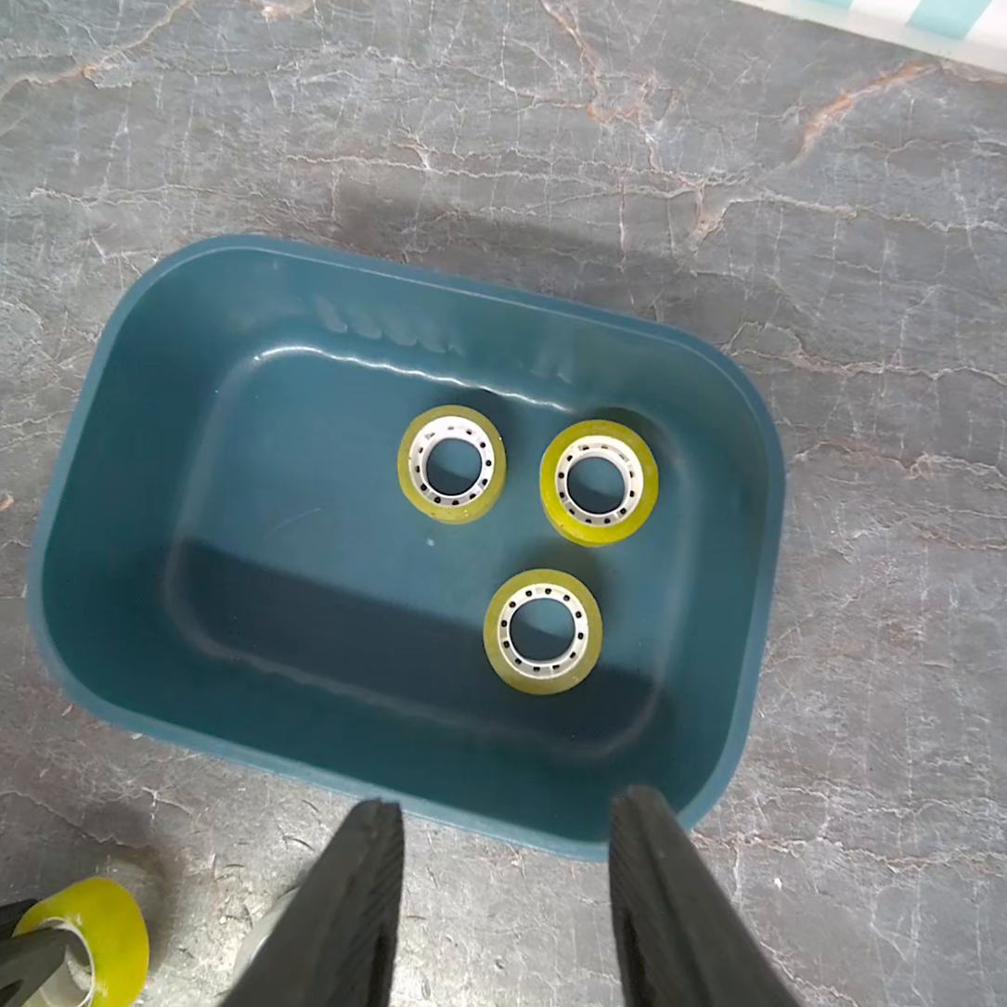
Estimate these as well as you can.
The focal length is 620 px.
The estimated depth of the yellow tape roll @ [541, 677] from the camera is 24.7 centimetres.
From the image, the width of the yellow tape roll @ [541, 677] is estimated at 4.8 centimetres.
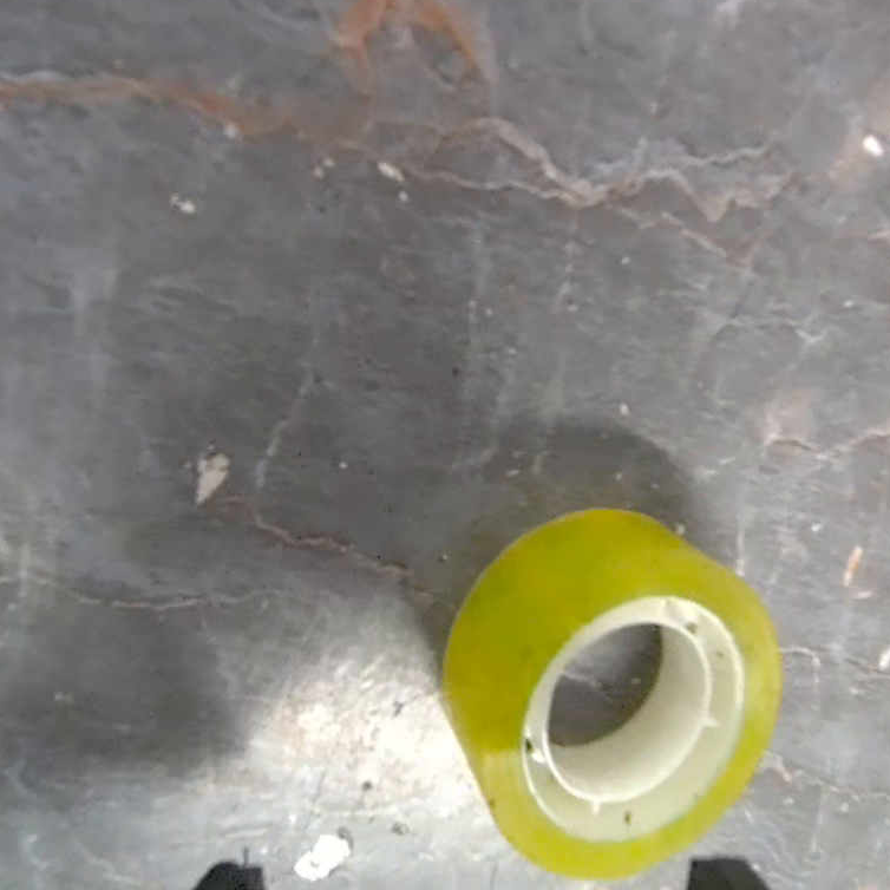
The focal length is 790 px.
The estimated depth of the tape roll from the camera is 11.9 centimetres.
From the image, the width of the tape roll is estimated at 5.1 centimetres.
